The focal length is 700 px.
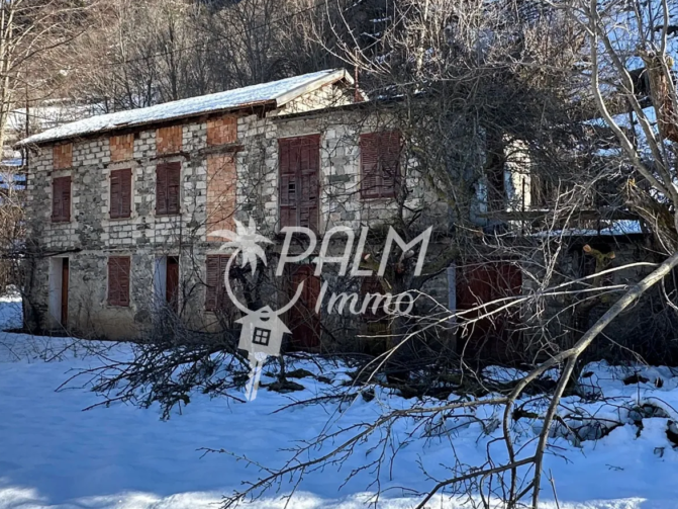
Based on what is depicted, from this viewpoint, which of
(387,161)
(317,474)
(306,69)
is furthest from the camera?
(306,69)

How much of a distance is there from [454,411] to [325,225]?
5798mm

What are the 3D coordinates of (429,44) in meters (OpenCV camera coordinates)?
(1.56, -3.62, 11.79)

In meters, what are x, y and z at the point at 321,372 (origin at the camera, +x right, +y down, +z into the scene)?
(-0.26, 1.71, 10.30)

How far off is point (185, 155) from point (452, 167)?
713 cm

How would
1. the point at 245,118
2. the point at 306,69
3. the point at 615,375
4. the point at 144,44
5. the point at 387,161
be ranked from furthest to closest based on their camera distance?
the point at 144,44
the point at 306,69
the point at 245,118
the point at 387,161
the point at 615,375

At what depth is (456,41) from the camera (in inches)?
461

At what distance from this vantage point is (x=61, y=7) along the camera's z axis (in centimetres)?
1513

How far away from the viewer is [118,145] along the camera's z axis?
56.0 ft

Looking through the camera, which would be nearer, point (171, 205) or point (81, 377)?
point (81, 377)

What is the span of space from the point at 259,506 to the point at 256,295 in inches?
225

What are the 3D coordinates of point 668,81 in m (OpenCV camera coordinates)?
(1.92, -1.01, 4.06)

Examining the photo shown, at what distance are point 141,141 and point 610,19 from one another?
13.7 metres

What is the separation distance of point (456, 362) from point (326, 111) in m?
5.97

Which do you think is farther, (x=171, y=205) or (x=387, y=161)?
(x=171, y=205)

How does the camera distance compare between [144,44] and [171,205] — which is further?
[144,44]

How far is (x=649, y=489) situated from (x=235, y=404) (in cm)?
498

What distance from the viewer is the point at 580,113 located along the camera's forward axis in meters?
11.1

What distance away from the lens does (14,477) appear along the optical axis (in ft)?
21.0

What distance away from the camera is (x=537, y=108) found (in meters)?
10.9

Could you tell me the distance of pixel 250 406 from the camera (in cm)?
886

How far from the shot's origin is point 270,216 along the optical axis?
14.5 m

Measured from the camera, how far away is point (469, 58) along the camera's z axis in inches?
433
